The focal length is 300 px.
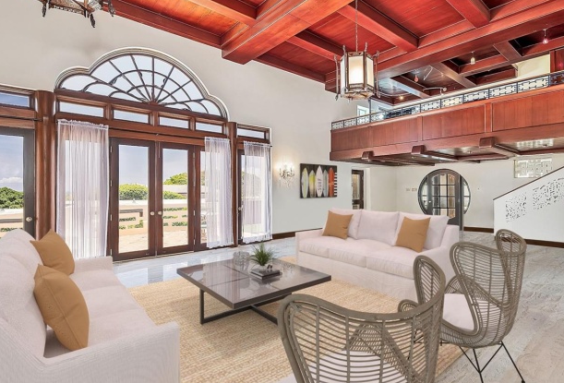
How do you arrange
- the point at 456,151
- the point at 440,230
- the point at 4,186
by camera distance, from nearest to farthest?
the point at 440,230 → the point at 4,186 → the point at 456,151

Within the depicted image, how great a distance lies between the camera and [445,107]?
6240 millimetres

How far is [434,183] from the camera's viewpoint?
992 centimetres

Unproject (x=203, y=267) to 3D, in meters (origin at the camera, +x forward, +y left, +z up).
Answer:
(3.60, 0.86, -0.86)

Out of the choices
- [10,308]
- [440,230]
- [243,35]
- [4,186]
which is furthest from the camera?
[243,35]

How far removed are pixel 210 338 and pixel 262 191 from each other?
467cm

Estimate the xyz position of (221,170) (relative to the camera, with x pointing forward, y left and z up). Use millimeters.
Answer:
(6548, 1213, 441)

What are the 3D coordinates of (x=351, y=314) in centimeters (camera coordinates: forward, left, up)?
(75, -18, -31)

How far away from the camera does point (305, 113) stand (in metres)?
8.17

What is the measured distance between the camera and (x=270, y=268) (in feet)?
10.6

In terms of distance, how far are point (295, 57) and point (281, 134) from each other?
5.94 ft

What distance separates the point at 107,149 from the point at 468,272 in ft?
18.1

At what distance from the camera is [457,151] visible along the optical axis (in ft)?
23.0

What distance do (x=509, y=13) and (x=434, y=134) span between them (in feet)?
8.16

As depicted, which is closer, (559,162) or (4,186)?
(4,186)

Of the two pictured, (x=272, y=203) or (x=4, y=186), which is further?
(x=272, y=203)

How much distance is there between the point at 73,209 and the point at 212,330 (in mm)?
3528

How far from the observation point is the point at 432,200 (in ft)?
32.7

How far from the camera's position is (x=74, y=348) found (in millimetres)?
1657

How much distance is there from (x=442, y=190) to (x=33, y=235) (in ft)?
33.6

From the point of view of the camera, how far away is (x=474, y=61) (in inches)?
269

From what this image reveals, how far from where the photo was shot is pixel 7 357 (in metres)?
1.25
